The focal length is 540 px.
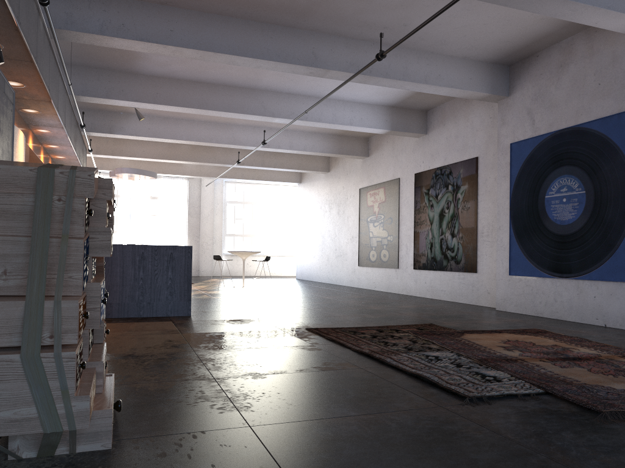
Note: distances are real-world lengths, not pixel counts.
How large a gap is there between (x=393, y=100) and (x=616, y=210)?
5.25 m

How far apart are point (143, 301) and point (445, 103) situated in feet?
23.0

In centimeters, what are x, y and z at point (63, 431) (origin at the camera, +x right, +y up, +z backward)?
(-104, -71, -206)

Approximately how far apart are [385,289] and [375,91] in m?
5.00

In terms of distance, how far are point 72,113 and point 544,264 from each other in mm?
8169

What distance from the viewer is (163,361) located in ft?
13.9

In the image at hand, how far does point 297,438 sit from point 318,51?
20.3 feet

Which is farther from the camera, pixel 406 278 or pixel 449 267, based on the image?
pixel 406 278

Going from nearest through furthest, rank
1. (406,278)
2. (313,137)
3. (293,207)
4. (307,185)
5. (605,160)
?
(605,160)
(406,278)
(313,137)
(307,185)
(293,207)

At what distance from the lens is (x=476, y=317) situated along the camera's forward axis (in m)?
7.77

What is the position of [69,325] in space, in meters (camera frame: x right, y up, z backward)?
(-1.06, -0.32, -2.15)

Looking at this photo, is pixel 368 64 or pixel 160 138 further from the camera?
pixel 160 138

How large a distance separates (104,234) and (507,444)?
2.20m

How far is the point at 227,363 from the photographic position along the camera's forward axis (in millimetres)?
4203

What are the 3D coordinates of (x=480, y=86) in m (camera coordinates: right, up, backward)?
(2.29, 2.51, -8.53)

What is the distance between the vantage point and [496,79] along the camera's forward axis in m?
8.65

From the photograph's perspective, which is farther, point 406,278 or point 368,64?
point 406,278

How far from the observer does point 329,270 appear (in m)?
16.7

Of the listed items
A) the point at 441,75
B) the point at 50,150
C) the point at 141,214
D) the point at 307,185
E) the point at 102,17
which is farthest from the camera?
the point at 141,214

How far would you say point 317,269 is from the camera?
17754 millimetres

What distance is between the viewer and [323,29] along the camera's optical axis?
7.43 meters

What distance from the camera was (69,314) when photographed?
2149 millimetres

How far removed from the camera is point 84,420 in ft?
6.85
